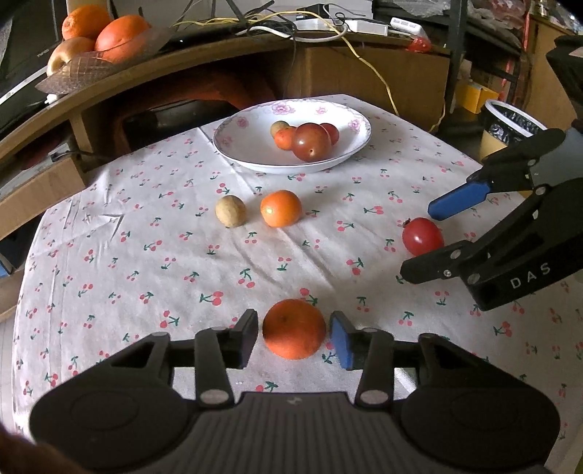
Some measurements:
Does the small tan round fruit at (x=229, y=209) fit in 1 cm of space side to side? Format: JSON Answer: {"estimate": false}
So how far is the white flowered bowl at (x=241, y=139) from the small tan round fruit at (x=229, y=209) (centimetres)? Format: JSON Answer: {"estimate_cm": 14}
The red tomato at (x=422, y=236) is how far from the camera (centimetres)? Format: JSON Answer: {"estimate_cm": 18}
